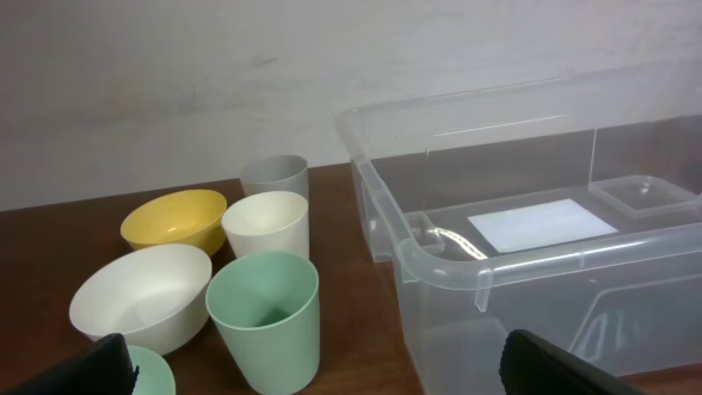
- If you faced the camera, which of your ears, right or left, would be nearer to the container seen at x=528, y=183?
= left
- Scanning the camera image from right to left, does the green cup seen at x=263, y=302 show up later than the gripper?
= yes
- If the container seen at x=528, y=183 were pushed sideways toward the image's middle, would it go left or right?
= left
